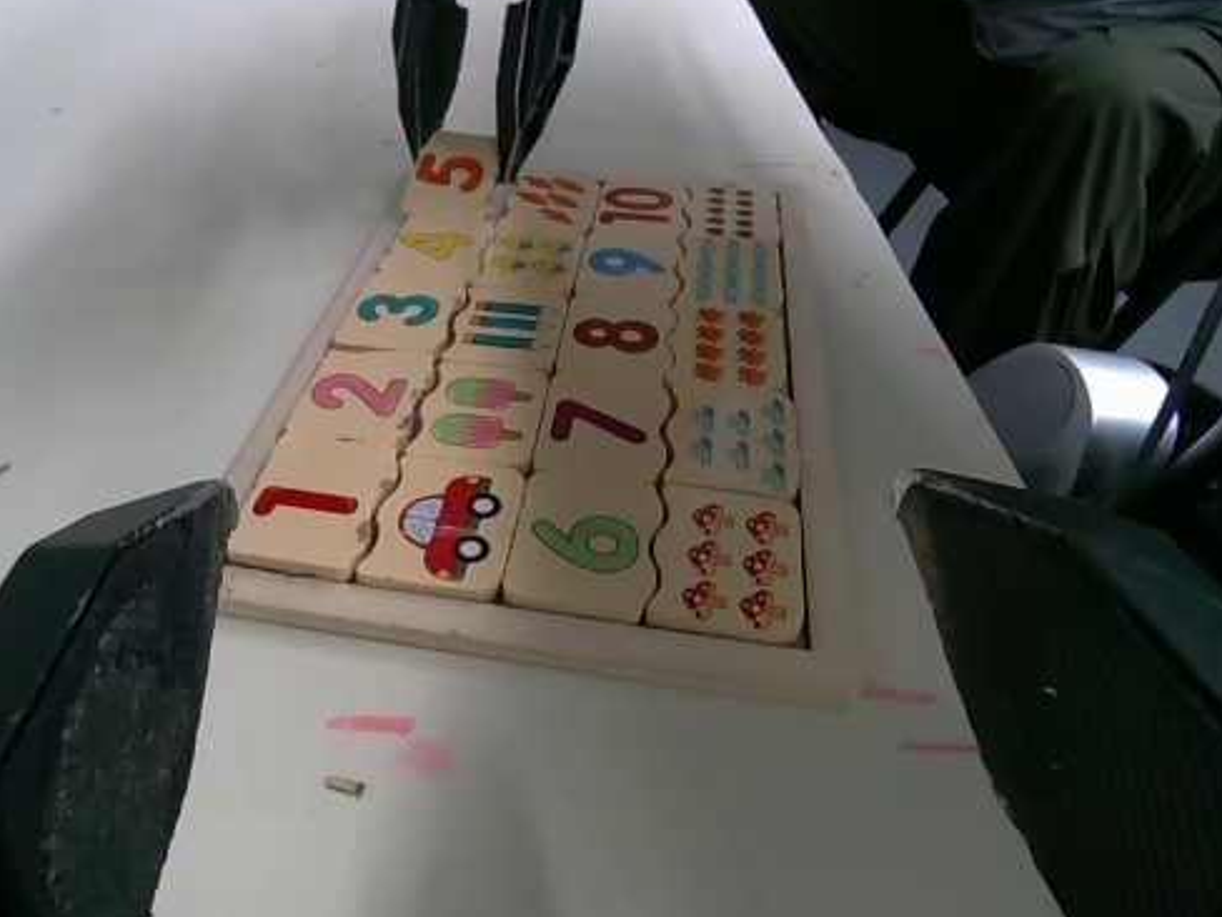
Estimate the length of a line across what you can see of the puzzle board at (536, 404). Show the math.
Actual size ≈ 12.9 cm
Opposite edges: (293, 368), (832, 449)
Size in pixels = √((832 - 293)² + (449 - 368)²) = 545 px
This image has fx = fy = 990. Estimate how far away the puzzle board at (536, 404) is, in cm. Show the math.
Distance from the camera = focal length × actual size / size in pixels = 990 × 12.9 / 545 = 23.4 cm
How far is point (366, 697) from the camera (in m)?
0.171
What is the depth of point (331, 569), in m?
0.190
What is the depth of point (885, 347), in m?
0.255
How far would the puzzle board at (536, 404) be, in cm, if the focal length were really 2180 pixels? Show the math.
Distance from the camera = focal length × actual size / size in pixels = 2180 × 12.9 / 545 = 51.6 cm
